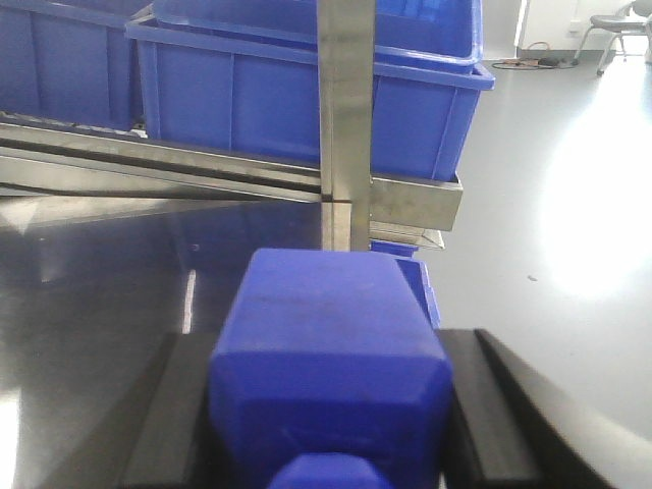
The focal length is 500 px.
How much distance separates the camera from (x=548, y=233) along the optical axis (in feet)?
6.52

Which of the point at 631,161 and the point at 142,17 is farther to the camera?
the point at 631,161

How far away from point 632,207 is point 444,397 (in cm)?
244.2

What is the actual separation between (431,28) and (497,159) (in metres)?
1.91

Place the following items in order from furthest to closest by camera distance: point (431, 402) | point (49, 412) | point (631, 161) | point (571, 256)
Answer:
point (631, 161) → point (571, 256) → point (49, 412) → point (431, 402)

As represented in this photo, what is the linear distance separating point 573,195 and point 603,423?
8.052 feet

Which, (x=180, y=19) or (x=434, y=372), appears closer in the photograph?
(x=434, y=372)

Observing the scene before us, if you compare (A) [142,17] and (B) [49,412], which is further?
(A) [142,17]

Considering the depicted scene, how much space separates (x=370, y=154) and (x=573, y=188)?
201.8 cm

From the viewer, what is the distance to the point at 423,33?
0.92 m

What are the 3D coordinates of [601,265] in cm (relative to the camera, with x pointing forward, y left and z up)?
(178.4, -97.3, -13.5)

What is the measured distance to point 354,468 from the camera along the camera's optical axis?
7.2 centimetres

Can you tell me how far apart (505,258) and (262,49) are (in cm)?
144.0

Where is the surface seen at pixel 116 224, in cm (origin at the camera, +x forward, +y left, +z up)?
(61.5, 25.2, 0.3)

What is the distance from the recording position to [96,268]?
53.0cm

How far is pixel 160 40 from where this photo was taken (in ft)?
2.11

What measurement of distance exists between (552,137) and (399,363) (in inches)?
125.85

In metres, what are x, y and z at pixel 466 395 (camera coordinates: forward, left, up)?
(0.086, -0.024, -0.029)

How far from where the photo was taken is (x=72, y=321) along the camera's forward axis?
45.5 centimetres

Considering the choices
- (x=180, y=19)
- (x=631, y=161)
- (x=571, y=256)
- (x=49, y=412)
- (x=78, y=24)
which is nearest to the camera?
(x=49, y=412)

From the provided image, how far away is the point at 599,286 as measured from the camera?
1.68 m

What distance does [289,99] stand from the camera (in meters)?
0.68

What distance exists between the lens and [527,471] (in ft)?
0.23
